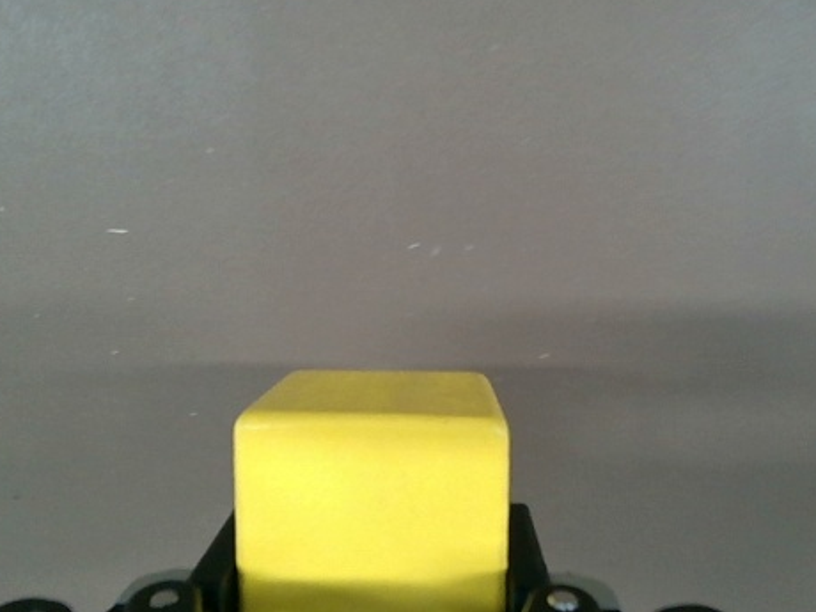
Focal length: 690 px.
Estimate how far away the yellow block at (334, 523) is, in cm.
12.4
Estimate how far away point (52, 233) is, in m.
0.235
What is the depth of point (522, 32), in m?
0.229
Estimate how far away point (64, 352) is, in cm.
24.1
